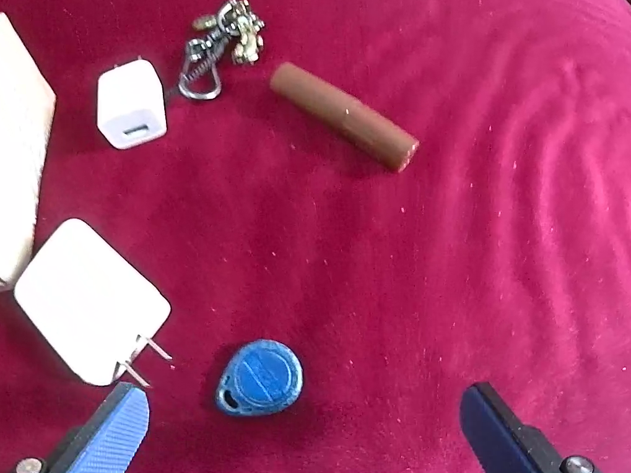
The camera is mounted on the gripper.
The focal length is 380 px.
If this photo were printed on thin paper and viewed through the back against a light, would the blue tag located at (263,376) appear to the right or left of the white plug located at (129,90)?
left
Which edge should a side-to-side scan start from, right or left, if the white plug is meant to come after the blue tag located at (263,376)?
right
